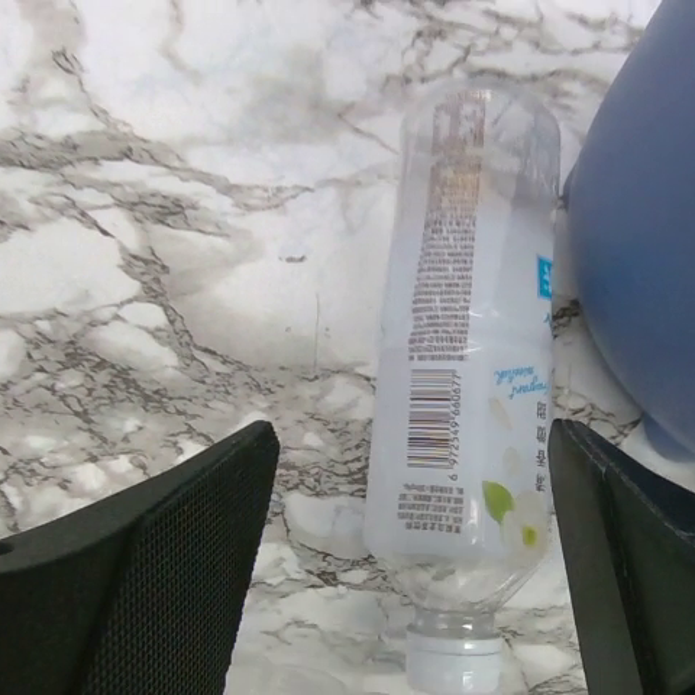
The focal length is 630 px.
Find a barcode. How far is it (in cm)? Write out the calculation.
Pixel: (442, 384)
Endpoints: (409, 417), (457, 419)
Apparent size = sqrt((457 - 409)^2 + (419 - 417)^2) = 48 px
Physical size: about 1.3 cm
Distance = focal length * physical size / apparent size = 630 * 1.3 / 48 = 17.1 cm
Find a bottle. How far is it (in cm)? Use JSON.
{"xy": [459, 513], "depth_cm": 16.1}
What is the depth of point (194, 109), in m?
0.271
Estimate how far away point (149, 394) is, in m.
0.237
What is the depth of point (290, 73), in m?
0.285
